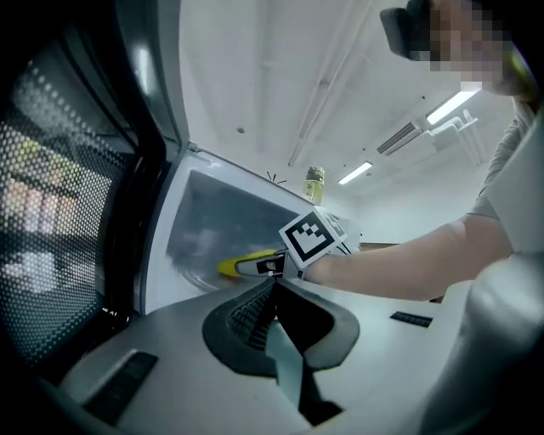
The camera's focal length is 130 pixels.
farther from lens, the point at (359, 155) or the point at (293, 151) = the point at (293, 151)
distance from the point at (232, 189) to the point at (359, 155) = 3.69 metres
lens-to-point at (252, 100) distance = 2.12 metres
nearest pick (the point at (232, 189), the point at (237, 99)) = the point at (232, 189)
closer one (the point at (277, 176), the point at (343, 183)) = the point at (343, 183)
